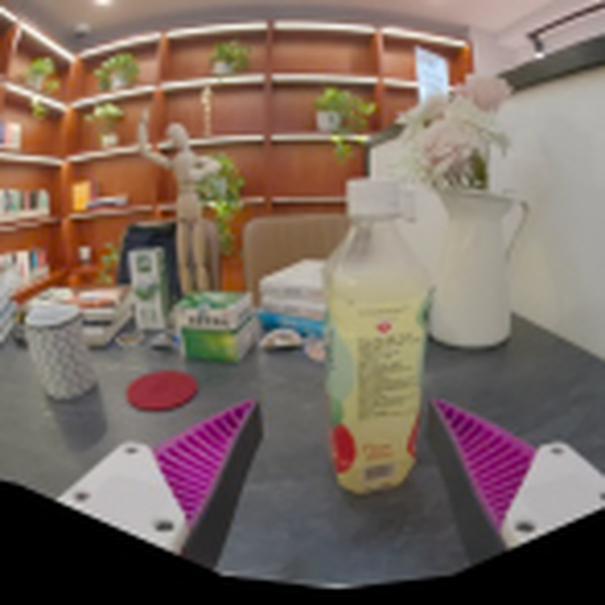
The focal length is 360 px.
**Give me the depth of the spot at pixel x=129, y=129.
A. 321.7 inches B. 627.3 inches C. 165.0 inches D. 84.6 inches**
D. 84.6 inches

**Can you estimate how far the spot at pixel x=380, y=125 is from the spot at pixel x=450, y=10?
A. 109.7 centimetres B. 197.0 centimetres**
A. 109.7 centimetres

